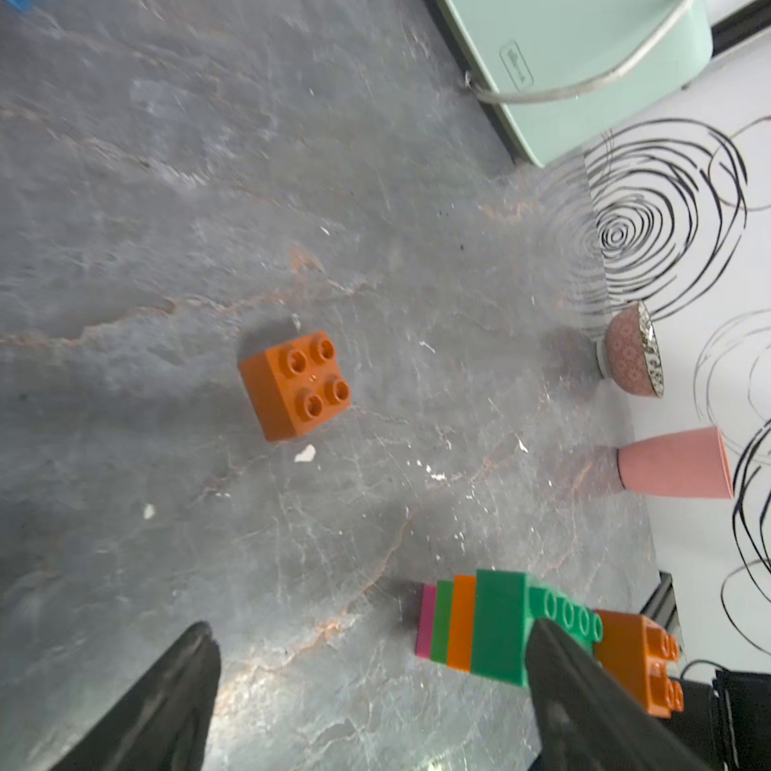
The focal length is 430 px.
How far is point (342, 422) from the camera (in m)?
0.20
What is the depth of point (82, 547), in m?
0.12
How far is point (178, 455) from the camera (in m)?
0.14
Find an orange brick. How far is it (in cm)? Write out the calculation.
Pixel: (299, 394)
Opposite edges: (252, 403), (339, 372)
Size in pixels = √((339 − 252)² + (403 − 372)²) = 92 px
True size ≈ 3.6 cm
Depth = focal length × true size ÷ size in pixels = 430 × 3.6 ÷ 92 = 16.8 cm
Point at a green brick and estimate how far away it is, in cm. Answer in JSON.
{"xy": [445, 592], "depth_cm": 18.4}
